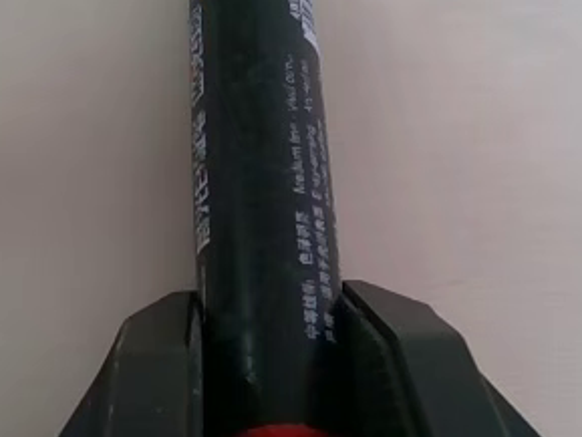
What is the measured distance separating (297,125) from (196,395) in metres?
0.04

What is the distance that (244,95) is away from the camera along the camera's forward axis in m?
0.10

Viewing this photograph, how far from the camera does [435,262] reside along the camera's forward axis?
0.11 m

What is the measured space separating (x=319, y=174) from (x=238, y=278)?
0.02 metres

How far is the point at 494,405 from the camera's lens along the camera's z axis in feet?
0.23

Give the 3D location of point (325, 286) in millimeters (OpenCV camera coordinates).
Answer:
(4, 8, 89)

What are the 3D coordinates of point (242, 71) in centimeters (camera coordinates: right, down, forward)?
(-0.6, -1.8, 10.0)

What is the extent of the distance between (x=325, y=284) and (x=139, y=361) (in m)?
0.03

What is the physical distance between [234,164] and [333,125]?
0.096 ft

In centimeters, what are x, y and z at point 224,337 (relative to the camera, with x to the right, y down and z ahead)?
(-0.7, 1.3, 8.5)

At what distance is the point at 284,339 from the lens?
0.275ft

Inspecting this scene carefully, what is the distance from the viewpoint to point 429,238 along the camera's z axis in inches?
4.45

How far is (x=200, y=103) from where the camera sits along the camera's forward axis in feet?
0.34

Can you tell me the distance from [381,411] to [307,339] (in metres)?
0.01

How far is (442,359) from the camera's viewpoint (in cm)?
7.3

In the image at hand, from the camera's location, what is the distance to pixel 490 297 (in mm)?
109

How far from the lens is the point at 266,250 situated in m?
0.09
